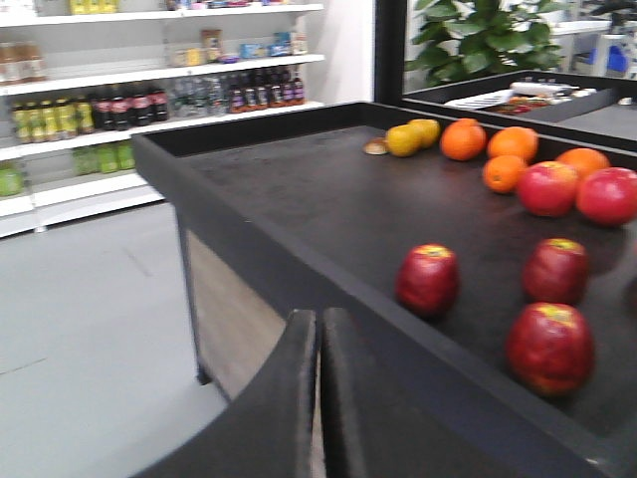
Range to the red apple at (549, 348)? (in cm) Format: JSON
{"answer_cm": 43.5}

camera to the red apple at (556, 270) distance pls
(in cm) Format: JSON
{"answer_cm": 56.1}

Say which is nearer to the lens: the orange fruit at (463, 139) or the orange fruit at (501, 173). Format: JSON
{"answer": "orange fruit at (501, 173)"}

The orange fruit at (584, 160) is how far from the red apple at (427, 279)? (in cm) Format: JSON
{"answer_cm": 51.4}

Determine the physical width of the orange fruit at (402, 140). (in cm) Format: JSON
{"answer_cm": 8.7}

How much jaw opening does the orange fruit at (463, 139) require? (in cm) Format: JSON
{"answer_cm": 9.9}

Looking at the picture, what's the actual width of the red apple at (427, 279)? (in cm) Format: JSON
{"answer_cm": 7.0}

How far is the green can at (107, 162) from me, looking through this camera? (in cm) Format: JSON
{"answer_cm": 291.9}

